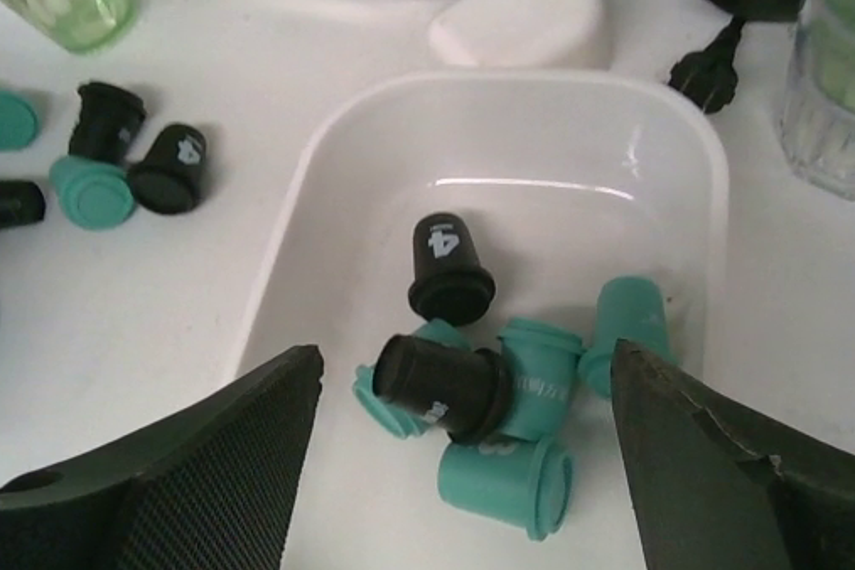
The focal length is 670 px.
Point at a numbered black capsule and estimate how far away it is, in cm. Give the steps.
Location: (454, 289)
Opposite edges: (449, 322), (458, 216)
Size in the image = sqrt((458 - 449)**2 + (322 - 216)**2) = 106 px
Actual size ~ 4.6 cm
Distance = focal length * actual size / size in the image = 670 * 4.6 / 106 = 29.1 cm
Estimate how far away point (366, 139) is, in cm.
28.8
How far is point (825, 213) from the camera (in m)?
0.283
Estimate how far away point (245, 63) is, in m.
0.393
